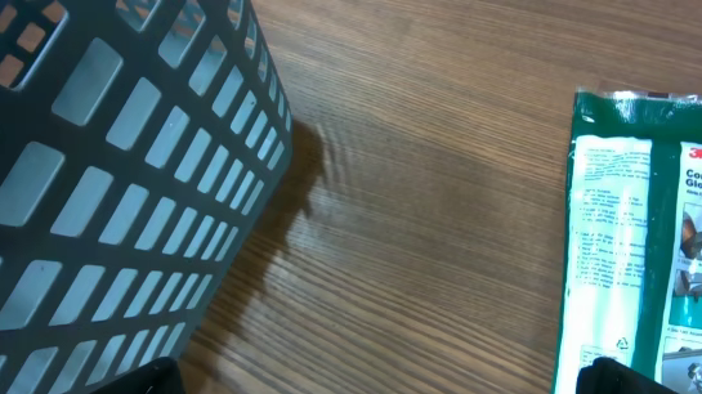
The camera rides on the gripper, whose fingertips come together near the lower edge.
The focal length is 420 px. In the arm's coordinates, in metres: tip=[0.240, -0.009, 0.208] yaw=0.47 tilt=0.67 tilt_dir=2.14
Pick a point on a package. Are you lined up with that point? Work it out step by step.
Package: pixel (667, 160)
Where the gripper would land if it went straight down: (409, 341)
Gap right in the picture ≈ 0.189 m
Gap up in the picture ≈ 0.131 m
Picture right, in the arm's axes = (cos(yaw), sin(yaw)) = (cos(0.47), sin(0.47)) = (0.892, 0.453)
Picture up, in the arm's axes = (-sin(yaw), cos(yaw)) = (-0.453, 0.892)
Move = gap right × picture right + gap up × picture up = 0.189 × (0.892, 0.453) + 0.131 × (-0.453, 0.892) = (0.109, 0.202) m
Goal = tip + move = (0.240, -0.009) + (0.109, 0.202) = (0.349, 0.193) m
Length of the move = √(0.109² + 0.202²) = 0.230 m
Lined up (within 0.02 m)? 0.230 ≥ 0.02, so no
